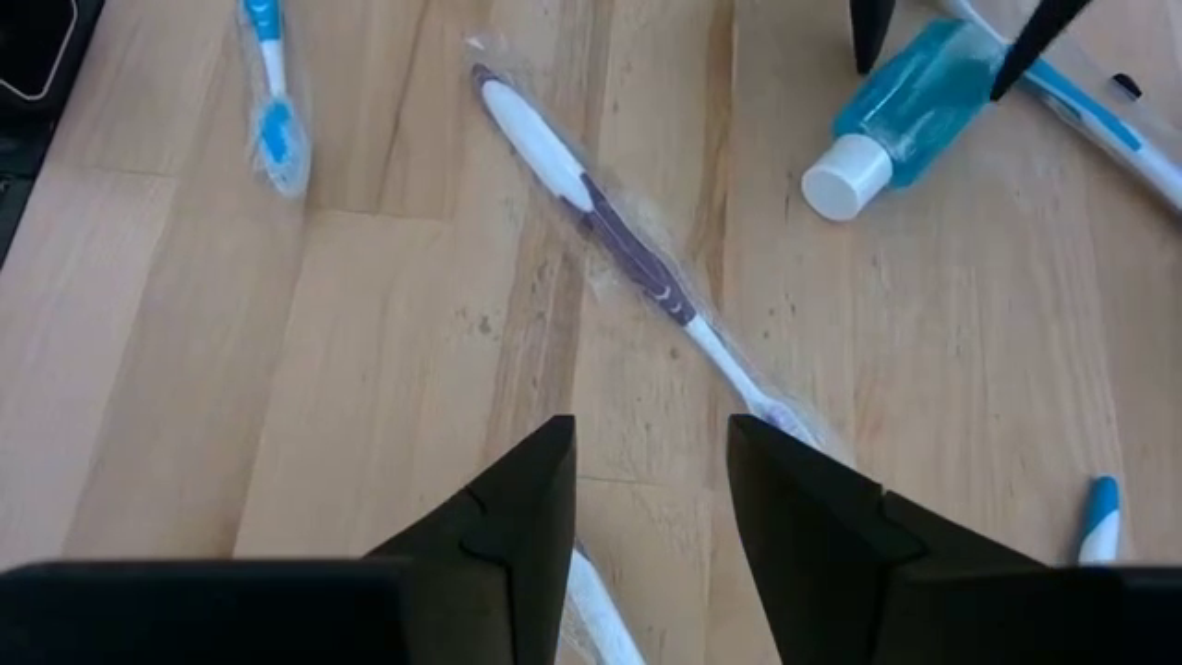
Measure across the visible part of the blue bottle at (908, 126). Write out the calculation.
Actual size ≈ 3.5 cm
Edge pixels: (864, 85), (937, 153)
Size in pixels = √((937 - 864)² + (153 - 85)²) = 100 px
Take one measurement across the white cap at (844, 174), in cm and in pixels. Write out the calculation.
Actual size ≈ 2.1 cm
Edge pixels: (824, 155), (870, 198)
Size in pixels = √((870 - 824)² + (198 - 155)²) = 63 px
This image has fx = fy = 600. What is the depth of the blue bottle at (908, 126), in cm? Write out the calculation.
Depth = focal length · actual size / size in pixels = 600 · 3.5 / 100 = 21.0 cm
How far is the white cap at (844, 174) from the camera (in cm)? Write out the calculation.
Depth = focal length · actual size / size in pixels = 600 · 2.1 / 63 = 20.0 cm
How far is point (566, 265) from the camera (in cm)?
20.2
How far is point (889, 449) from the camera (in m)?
0.193
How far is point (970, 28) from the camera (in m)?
0.217
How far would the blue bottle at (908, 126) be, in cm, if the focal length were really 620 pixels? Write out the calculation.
Depth = focal length · actual size / size in pixels = 620 · 3.5 / 100 = 21.7 cm
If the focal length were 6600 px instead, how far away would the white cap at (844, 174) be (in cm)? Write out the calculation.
Depth = focal length · actual size / size in pixels = 6600 · 2.1 / 63 = 220.0 cm
